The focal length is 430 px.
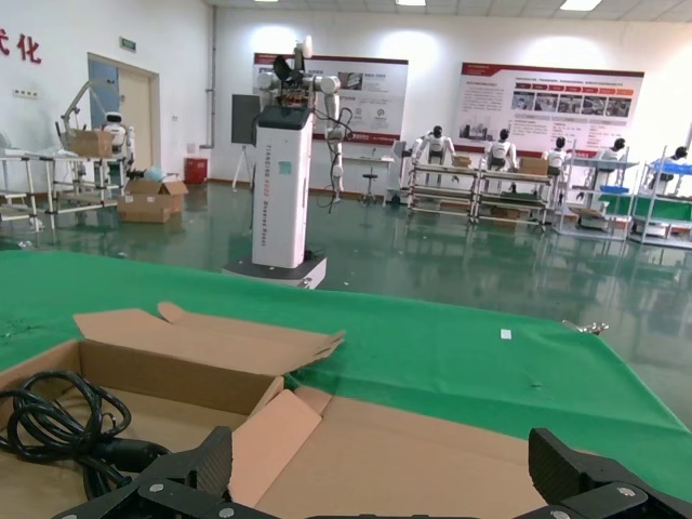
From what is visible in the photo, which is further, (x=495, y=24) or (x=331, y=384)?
(x=495, y=24)

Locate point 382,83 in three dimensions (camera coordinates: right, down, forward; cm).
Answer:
(51.7, -272.5, 645.4)

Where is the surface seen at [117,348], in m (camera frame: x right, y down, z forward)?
(-0.260, 0.097, 0.473)

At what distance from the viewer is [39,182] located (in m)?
4.566

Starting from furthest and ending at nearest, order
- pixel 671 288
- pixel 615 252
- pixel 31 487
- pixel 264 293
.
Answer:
pixel 615 252
pixel 671 288
pixel 264 293
pixel 31 487

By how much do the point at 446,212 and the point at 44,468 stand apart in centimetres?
618.1

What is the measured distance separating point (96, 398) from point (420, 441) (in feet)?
1.012

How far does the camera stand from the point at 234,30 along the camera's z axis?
674.7 cm

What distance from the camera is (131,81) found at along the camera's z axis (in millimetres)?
5903

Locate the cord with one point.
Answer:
[56,424]

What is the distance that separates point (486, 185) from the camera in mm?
6100

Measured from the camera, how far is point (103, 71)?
215.59 inches

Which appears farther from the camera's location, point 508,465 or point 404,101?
point 404,101

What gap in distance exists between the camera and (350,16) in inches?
250.34

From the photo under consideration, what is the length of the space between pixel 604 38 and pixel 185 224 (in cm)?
618.9

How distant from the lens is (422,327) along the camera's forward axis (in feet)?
2.323

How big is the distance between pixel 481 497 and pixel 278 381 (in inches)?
8.45

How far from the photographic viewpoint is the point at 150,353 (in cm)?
46.7
